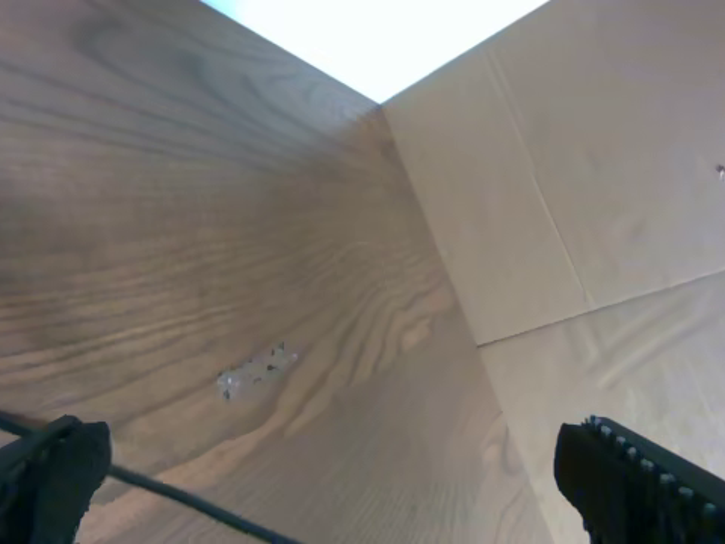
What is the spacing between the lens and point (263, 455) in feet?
0.935

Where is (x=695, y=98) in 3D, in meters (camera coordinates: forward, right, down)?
(0.628, 0.414, -0.215)

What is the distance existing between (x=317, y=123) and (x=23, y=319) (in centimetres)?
40.7

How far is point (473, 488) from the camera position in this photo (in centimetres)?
55.1

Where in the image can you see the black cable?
(185,497)

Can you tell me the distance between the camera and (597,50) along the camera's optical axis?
2.194 ft

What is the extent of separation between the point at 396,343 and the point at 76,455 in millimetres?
439

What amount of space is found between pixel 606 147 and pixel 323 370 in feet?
1.719

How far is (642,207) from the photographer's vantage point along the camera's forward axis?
26.03 inches

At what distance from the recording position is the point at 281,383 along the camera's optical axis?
1.061 feet

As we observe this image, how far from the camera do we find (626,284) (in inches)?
26.62

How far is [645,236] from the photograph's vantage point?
0.662 metres

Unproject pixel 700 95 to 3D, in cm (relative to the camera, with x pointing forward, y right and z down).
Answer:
(62.6, 41.7, -21.8)

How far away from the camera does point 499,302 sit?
2.456 feet

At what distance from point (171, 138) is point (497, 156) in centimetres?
53.4

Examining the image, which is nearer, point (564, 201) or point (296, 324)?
point (296, 324)

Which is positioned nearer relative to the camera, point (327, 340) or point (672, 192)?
point (327, 340)

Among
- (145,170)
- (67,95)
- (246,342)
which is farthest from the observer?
(246,342)
